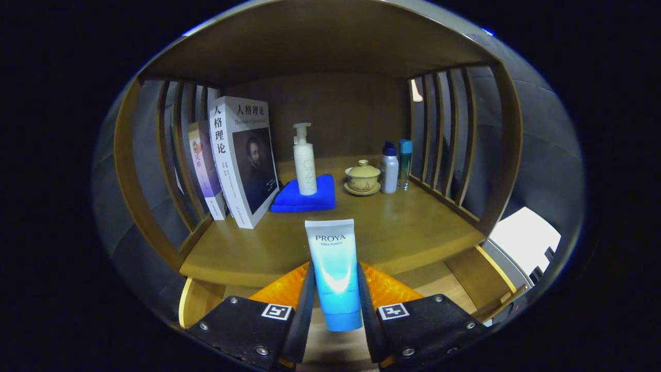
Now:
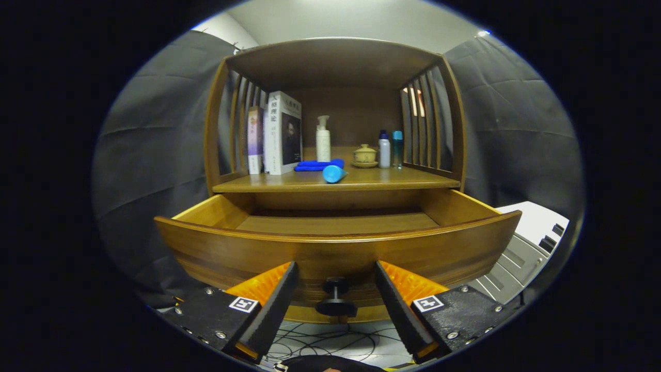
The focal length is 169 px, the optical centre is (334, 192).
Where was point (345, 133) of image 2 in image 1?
[334, 139]
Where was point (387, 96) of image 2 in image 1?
[390, 87]
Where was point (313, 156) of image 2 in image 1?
[293, 178]
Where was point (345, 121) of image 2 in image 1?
[333, 121]
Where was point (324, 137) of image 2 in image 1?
[305, 157]
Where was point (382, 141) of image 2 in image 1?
[388, 159]
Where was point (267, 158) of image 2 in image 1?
[229, 206]
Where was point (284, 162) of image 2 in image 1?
[253, 209]
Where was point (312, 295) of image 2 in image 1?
out of view
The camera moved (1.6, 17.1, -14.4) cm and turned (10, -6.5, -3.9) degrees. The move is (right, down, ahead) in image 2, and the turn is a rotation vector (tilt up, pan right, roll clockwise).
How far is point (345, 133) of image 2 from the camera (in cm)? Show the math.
Same point in image 1: (334, 139)
Lens distortion: too large to triangulate
Estimated depth ≈ 60.0 cm
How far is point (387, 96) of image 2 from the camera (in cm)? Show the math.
Same point in image 1: (390, 87)
Lens distortion: too large to triangulate
Estimated depth ≈ 54.9 cm
